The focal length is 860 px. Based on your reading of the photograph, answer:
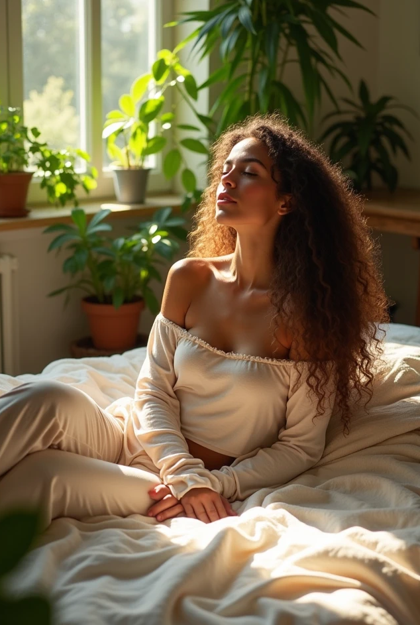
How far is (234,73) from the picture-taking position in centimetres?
340

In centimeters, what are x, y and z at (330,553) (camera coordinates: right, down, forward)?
(20, 39, 138)

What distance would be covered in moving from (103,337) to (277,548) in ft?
5.77

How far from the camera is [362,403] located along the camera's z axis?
75.4 inches

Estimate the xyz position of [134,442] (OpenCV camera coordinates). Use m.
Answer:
(-0.16, 0.28, 1.83)

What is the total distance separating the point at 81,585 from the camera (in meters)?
1.32

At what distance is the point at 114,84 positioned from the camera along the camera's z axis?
11.2ft

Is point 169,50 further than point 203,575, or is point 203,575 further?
point 169,50

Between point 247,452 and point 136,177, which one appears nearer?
point 247,452

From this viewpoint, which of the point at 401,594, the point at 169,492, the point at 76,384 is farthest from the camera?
the point at 76,384

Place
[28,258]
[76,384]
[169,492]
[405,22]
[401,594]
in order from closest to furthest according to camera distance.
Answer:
1. [401,594]
2. [169,492]
3. [76,384]
4. [28,258]
5. [405,22]

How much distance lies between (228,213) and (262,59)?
1860 millimetres

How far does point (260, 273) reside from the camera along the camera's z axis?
188 cm

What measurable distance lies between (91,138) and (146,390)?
5.85ft

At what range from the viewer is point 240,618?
126cm

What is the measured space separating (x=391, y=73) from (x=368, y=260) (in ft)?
7.25

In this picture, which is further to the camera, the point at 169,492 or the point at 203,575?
the point at 169,492

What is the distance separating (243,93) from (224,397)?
188 cm

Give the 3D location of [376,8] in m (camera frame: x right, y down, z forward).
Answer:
(0.75, -1.36, 3.83)

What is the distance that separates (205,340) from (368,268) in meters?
0.40

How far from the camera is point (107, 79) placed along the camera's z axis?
3.40 metres

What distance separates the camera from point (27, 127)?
299 cm

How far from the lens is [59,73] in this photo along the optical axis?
324 cm
